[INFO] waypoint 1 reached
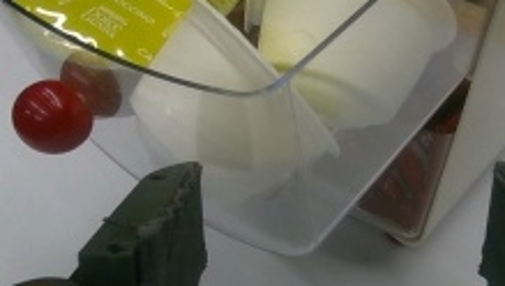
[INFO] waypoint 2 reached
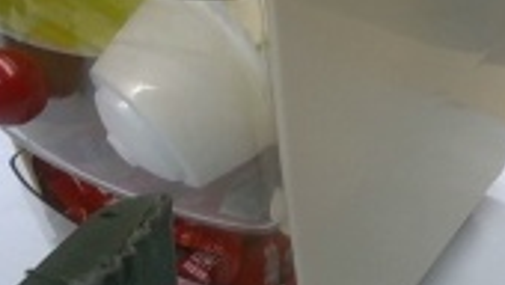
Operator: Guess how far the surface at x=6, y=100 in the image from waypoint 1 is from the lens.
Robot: Approximately 12.7 inches.
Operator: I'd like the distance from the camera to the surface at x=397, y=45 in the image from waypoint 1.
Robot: Approximately 4.6 inches.
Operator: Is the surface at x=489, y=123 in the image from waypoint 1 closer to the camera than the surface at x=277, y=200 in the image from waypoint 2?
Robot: No.
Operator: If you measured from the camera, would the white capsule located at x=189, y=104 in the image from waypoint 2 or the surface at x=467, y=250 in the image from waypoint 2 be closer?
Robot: The white capsule located at x=189, y=104 in the image from waypoint 2.
